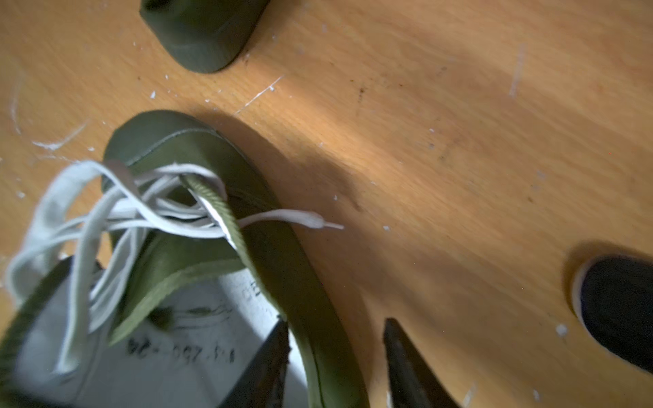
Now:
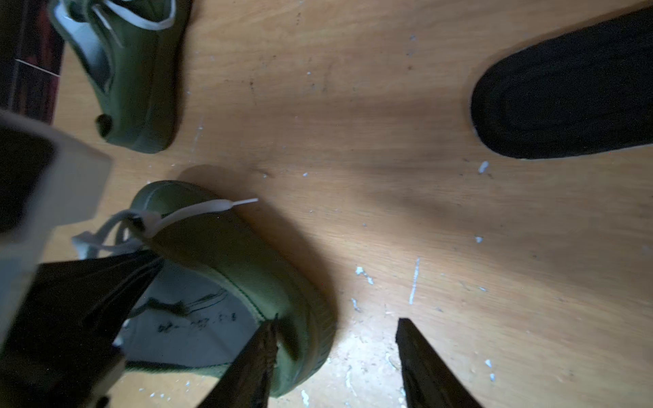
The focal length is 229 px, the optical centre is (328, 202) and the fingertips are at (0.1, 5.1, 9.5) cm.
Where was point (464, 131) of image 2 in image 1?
[557, 289]
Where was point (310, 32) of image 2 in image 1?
[449, 93]
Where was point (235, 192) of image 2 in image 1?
[287, 192]
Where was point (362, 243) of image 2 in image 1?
[422, 337]
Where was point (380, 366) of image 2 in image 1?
out of view
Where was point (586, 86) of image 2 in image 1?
out of view
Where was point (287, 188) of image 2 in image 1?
[359, 230]
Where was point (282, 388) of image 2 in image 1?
out of view
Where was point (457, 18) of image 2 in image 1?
[583, 188]
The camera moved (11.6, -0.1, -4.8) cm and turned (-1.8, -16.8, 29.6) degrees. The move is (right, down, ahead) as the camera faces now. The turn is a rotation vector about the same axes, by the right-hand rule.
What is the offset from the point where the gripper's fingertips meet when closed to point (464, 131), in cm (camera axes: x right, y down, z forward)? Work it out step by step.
Match in image 1: (557, 289)
Lens distortion: small
Without the rotation = (557, 289) rotated by (1.8, 16.8, -29.6) degrees = (775, 113)
Disparity in x = 775 - 464 = 311 px
Pixels from centre = 775 - 328 = 447 px
Depth = (focal length * move right - pixels from centre * move ahead) / disparity = (229 * 11.6 - 447 * (-4.8)) / 311 = (2656.4 - (-2145.6)) / 311 = 4802 / 311 = 15.4 cm
Right of the camera ≈ 9.1 cm
Down from the camera ≈ -4.5 cm
From the fingertips = (right, down, depth) - fingertips = (9.1, -4.5, 15.4) - (0.1, 5.1, 9.5) = (9.0, -9.6, 5.9) cm
Would closing now pinch that exact spot? no
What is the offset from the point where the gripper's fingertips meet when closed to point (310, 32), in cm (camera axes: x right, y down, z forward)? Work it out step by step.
Match in image 1: (449, 93)
Lens distortion: small
Without the rotation = (449, 93) rotated by (1.8, 16.8, -29.6) degrees = (459, -11)
Disparity in x = 459 - 310 = 149 px
Pixels from centre = 459 - 328 = 131 px
Depth = (focal length * move right - pixels from centre * move ahead) / disparity = (229 * 11.6 - 131 * (-4.8)) / 149 = (2656.4 - (-628.8)) / 149 = 3285.2 / 149 = 22.0 cm
Right of the camera ≈ -1.8 cm
Down from the camera ≈ -15.3 cm
From the fingertips = (right, down, depth) - fingertips = (-1.8, -15.3, 22.0) - (0.1, 5.1, 9.5) = (-1.9, -20.4, 12.5) cm
Would closing now pinch that exact spot? no
